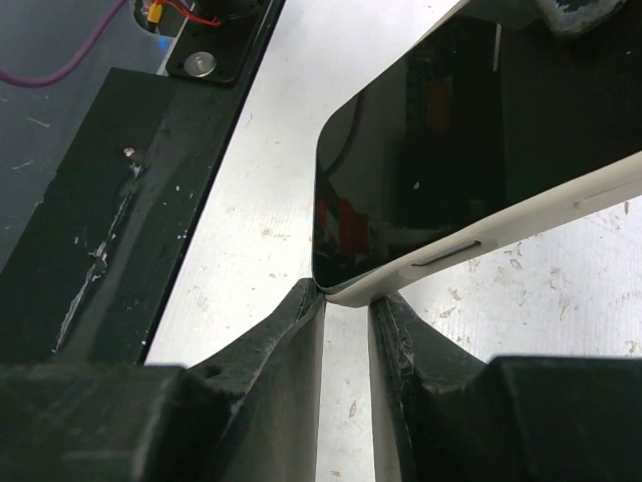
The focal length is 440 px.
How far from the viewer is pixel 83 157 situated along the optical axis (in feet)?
1.310

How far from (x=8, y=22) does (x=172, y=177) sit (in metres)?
0.272

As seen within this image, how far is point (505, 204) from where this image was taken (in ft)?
0.285

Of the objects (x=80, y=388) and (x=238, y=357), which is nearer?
(x=80, y=388)

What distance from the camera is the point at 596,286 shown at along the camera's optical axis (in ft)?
1.052

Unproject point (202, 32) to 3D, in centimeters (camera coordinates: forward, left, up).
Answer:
(43.6, 11.6, 20.5)

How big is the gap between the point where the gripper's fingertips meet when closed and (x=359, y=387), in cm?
18.4

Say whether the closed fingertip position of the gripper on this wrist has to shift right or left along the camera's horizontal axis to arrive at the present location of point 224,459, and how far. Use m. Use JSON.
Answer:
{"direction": "left", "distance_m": 0.021}

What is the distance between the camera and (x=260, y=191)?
376 mm

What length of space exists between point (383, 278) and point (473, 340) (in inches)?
9.01

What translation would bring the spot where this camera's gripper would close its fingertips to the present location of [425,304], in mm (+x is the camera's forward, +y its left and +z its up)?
(179, -72, -31)

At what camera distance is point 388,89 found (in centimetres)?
13.5

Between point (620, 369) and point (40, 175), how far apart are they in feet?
1.504

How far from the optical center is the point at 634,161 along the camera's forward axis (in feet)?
0.224

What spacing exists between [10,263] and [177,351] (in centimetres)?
16.0

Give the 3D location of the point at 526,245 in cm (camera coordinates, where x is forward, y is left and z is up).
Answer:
(33.8, -16.5, -0.4)

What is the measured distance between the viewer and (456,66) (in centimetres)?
10.9

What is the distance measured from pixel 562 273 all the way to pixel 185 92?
0.368 meters

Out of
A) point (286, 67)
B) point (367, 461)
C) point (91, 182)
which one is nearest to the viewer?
point (367, 461)

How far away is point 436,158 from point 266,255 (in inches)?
10.18

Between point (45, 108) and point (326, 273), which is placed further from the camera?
point (45, 108)

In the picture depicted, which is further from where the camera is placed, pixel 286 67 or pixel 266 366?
pixel 286 67

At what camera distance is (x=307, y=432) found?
4.66 inches

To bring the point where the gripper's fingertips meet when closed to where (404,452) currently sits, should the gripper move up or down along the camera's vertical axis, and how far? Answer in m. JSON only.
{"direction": "down", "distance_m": 0.017}

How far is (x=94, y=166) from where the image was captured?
1.295 ft

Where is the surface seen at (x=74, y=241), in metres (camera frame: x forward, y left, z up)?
(0.370, 0.200, 0.000)

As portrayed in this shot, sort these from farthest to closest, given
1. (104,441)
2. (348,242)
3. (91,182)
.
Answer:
(91,182) → (348,242) → (104,441)
